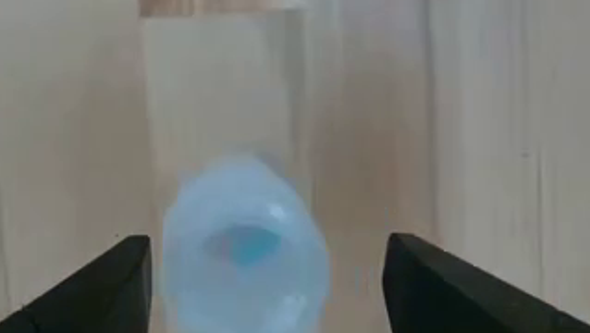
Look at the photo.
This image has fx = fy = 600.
Input: Find the distance between pixel x=17, y=119 and pixel x=237, y=165.
A) 9.3 cm
B) 13.8 cm
C) 4.2 cm
D) 6.3 cm
Output: D
Input: Please report the distance between the lens and pixel x=17, y=119.
A) 15.8 cm
B) 6.5 cm
C) 10.2 cm
D) 24.7 cm
Output: A
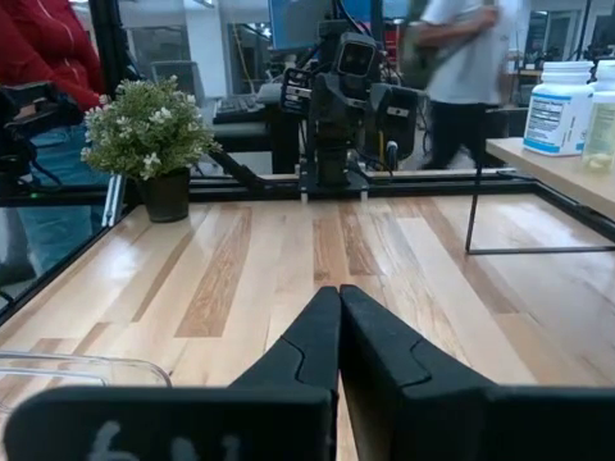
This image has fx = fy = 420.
Input: Find the distance between pixel x=41, y=311 and pixel x=402, y=128.
A) 29.7 cm
B) 83.9 cm
C) 49.9 cm
Output: C
Input: Please report the distance between the lens and pixel x=516, y=210.
A) 123.4 cm
B) 36.8 cm
C) 67.4 cm
Output: C
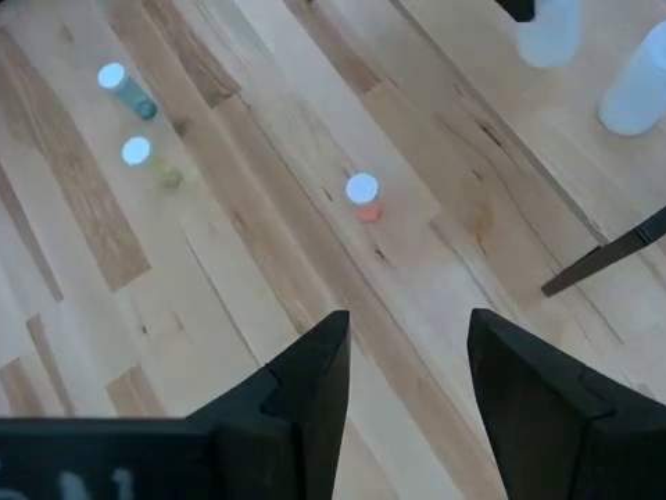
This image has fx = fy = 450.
Input: Find the distance between pixel x=217, y=171 and pixel x=425, y=90.
A) 14.4 cm
B) 35.5 cm
C) 9.1 cm
D) 22.6 cm
Output: D
Input: Please report the distance between the lens and pixel x=268, y=178.
A) 67.7 cm
B) 45.6 cm
C) 100.5 cm
D) 149.3 cm
Output: B
